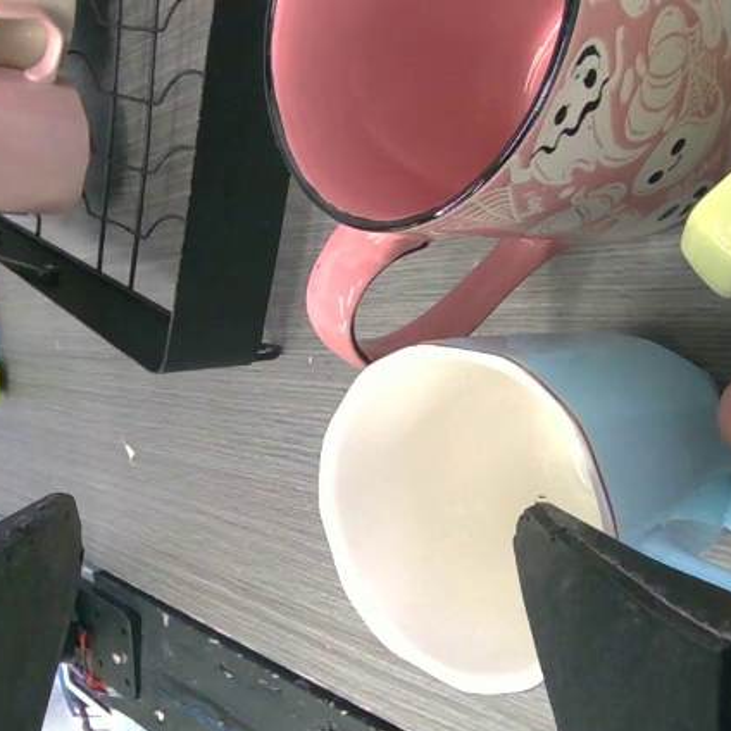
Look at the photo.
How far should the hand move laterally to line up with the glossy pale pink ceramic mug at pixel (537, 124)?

Right 4.5 cm

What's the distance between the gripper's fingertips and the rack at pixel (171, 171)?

About 33.0 cm

